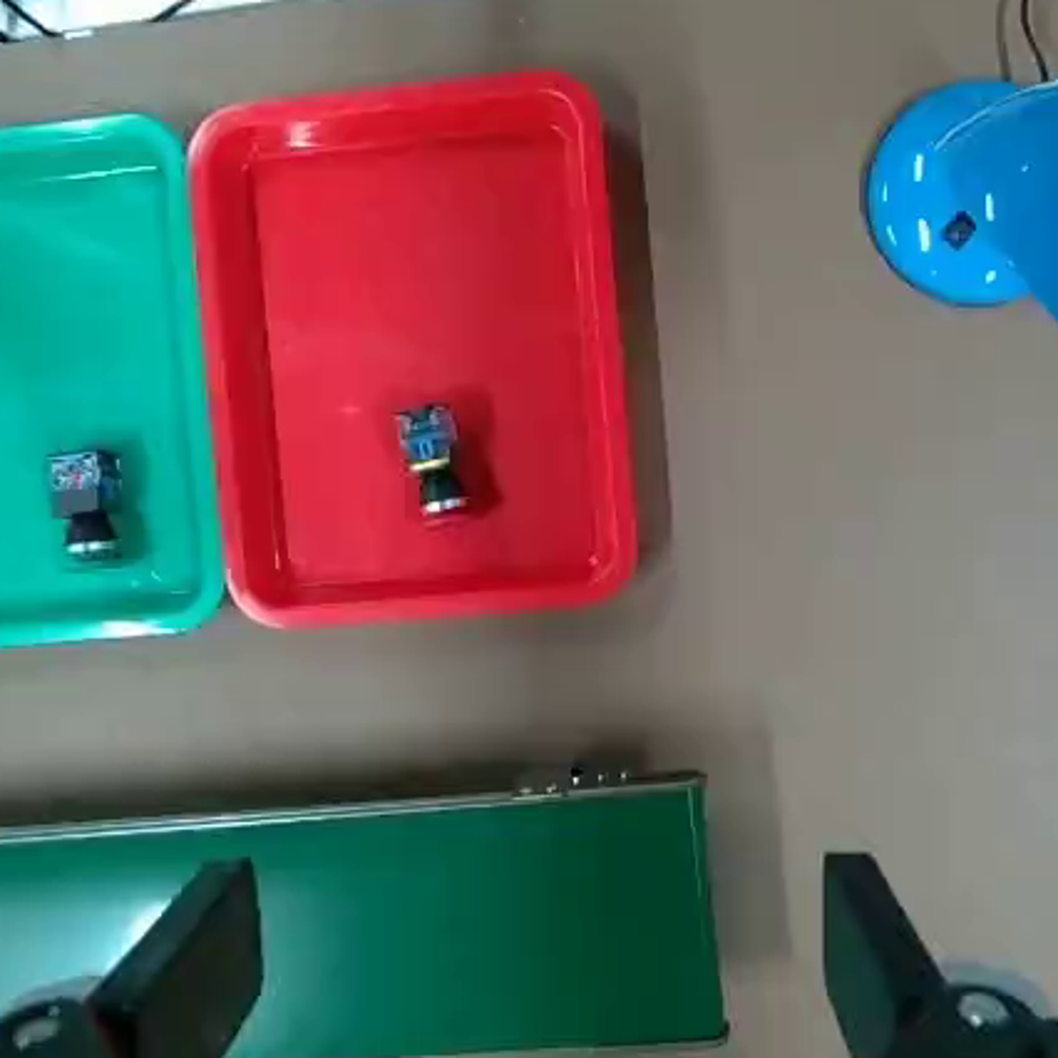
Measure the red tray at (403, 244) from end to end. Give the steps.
Real size ≈ 32.7 cm
Opposite edges: (391, 89), (435, 614)
Apparent size = √((435 − 391)² + (614 − 89)²) = 527 px
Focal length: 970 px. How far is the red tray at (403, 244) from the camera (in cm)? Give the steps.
Depth = focal length × real size / apparent size = 970 × 32.7 / 527 = 60.2 cm
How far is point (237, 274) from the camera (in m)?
0.619
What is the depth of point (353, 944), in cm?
57.3
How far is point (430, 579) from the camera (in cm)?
63.0
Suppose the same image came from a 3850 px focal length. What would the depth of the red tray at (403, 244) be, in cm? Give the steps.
Depth = focal length × real size / apparent size = 3850 × 32.7 / 527 = 238.9 cm
